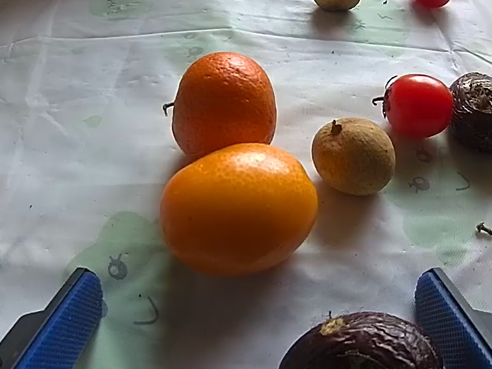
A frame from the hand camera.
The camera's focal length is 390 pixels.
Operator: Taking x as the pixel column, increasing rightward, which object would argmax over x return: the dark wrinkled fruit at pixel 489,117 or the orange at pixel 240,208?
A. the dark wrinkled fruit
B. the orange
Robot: A.
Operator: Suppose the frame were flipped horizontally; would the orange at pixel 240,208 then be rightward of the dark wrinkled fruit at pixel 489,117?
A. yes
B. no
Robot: A.
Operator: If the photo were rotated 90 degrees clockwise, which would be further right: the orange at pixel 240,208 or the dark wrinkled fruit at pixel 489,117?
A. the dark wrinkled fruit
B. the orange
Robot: A.
